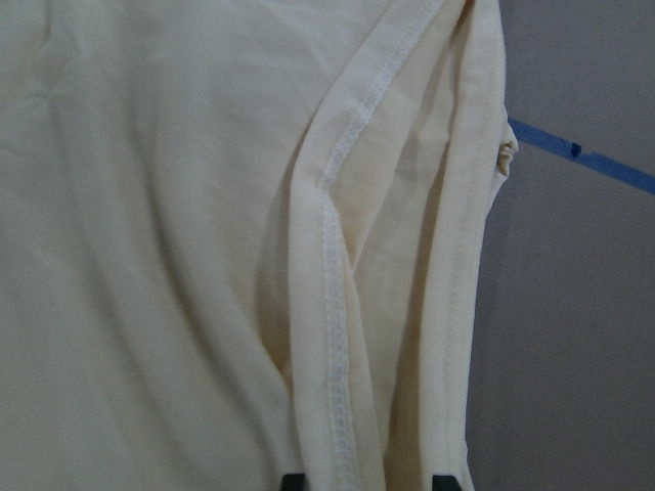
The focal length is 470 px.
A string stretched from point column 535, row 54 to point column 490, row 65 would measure 4.6 cm.
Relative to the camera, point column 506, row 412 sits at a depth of 19.4 cm.
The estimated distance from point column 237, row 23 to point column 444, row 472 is 20.0 cm.
